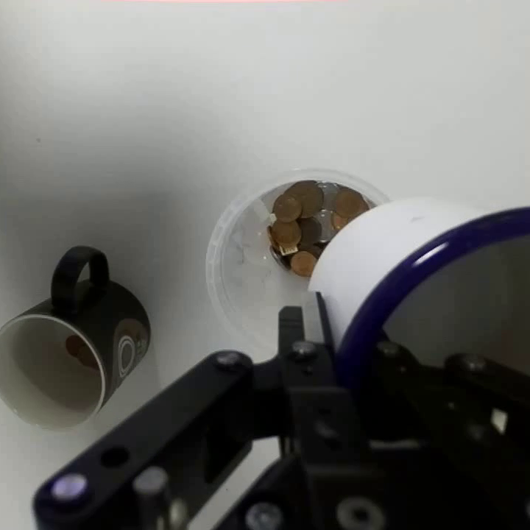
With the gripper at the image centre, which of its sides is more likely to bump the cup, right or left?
Left
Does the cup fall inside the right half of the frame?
No
